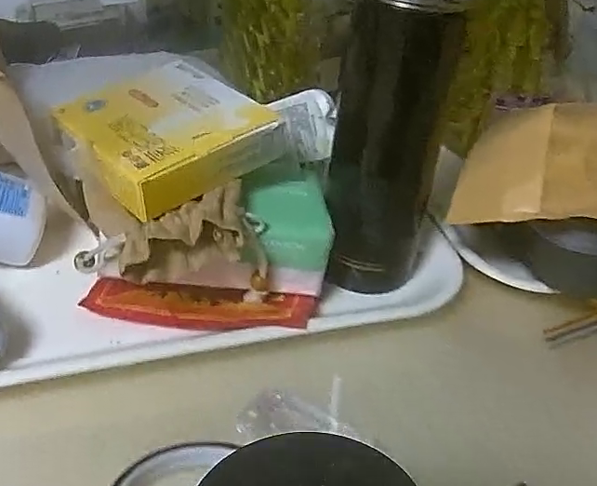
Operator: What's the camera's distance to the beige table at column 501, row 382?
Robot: 39.0 cm
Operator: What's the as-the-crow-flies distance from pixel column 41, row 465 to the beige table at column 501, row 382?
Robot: 26.2 cm
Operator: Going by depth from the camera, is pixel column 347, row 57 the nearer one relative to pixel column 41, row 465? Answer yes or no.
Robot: no
